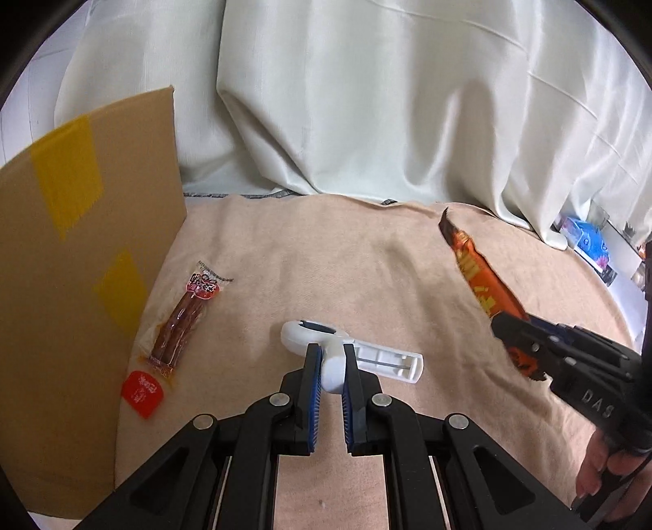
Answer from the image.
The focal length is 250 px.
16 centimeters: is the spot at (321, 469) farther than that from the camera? No.
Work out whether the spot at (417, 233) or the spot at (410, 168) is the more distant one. The spot at (410, 168).
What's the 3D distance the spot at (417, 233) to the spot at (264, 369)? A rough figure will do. Approximately 23 centimeters.
